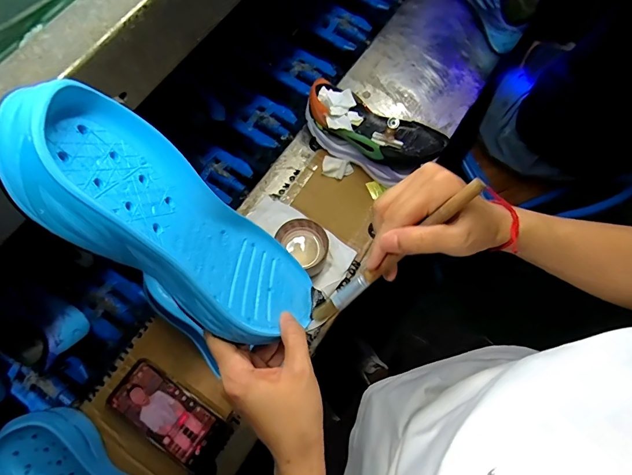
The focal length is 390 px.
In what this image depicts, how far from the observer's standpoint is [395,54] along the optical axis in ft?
2.511

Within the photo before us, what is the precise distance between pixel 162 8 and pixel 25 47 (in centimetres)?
10.3

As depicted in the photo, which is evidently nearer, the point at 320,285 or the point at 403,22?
the point at 320,285

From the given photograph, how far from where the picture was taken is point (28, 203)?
19.4 centimetres

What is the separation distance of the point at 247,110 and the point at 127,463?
24.01 inches

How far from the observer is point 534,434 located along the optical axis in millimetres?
211

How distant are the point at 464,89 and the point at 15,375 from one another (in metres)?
0.919

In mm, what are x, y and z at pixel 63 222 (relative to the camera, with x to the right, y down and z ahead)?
(-131, -8, 200)

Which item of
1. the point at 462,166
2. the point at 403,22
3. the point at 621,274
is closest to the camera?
the point at 621,274

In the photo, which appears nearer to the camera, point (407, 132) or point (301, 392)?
point (301, 392)

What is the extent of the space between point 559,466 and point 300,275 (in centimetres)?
23.3

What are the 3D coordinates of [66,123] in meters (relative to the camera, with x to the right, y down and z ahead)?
(-0.137, -0.063, 0.212)

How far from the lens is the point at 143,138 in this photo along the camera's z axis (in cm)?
24.5

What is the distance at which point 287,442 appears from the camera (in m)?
0.272

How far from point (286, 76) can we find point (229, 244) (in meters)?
0.563

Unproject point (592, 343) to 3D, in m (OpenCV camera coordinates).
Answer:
(0.165, 0.064, 0.230)

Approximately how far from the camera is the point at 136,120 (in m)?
0.240

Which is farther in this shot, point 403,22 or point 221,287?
point 403,22

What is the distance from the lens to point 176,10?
12.63 inches

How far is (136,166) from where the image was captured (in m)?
0.244

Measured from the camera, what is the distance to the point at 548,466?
0.657ft

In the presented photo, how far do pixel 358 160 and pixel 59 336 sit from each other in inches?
21.00

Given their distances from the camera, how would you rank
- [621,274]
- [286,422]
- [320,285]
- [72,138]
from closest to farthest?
1. [72,138]
2. [286,422]
3. [621,274]
4. [320,285]
